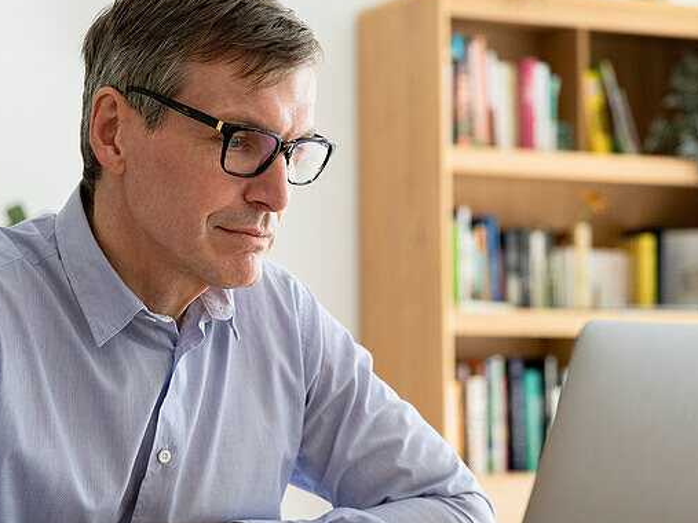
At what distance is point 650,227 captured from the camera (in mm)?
4318

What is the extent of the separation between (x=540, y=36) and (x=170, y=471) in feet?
9.36

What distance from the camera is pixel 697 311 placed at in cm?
412

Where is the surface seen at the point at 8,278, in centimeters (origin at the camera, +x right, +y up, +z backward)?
(-39, -2, -161)

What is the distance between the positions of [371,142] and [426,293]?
19.7 inches

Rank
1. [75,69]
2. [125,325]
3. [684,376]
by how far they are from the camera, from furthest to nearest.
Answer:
[75,69]
[125,325]
[684,376]

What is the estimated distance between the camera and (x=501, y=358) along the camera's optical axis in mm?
4000

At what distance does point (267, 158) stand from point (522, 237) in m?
2.38

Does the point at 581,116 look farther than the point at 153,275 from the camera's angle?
Yes

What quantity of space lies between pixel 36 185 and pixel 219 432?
6.71ft

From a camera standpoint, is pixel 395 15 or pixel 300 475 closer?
pixel 300 475

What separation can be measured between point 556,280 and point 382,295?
0.51 metres

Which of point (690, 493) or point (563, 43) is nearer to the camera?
point (690, 493)

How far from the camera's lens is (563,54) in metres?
4.12

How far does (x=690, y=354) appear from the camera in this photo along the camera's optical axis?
3.05 ft

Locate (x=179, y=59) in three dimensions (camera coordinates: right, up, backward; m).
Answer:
(-0.20, 0.24, -1.67)

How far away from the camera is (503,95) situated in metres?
3.95

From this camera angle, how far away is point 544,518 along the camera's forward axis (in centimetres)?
88

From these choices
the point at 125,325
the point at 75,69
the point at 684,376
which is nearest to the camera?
the point at 684,376

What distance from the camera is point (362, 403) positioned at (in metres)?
1.84

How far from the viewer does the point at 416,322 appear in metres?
3.77

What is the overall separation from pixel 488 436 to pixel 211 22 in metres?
2.36

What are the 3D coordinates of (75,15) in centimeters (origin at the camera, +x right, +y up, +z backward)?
(-72, 65, -371)
